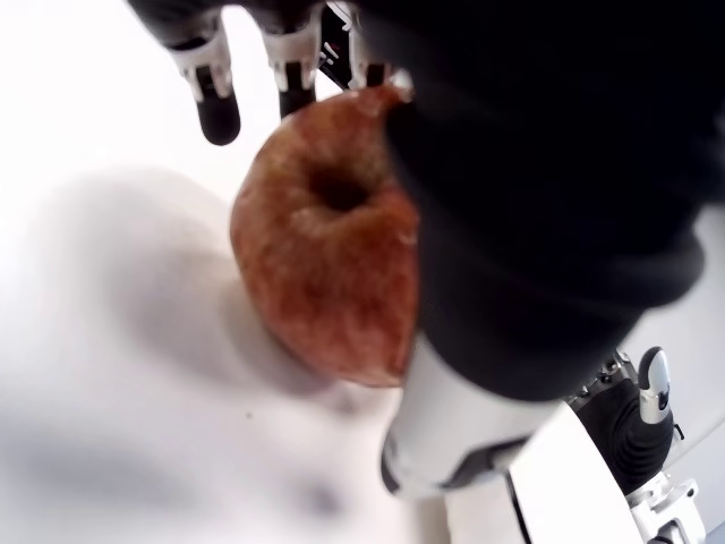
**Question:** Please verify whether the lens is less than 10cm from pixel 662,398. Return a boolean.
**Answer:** False

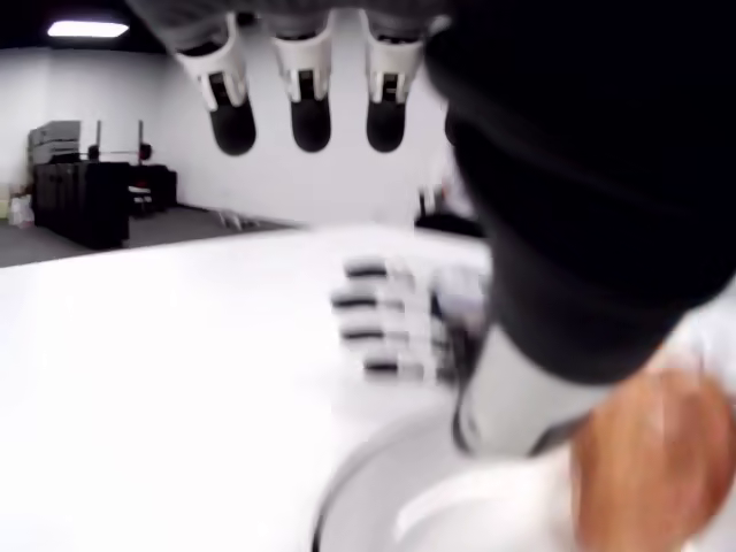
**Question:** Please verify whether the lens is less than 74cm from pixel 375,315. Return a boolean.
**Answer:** True

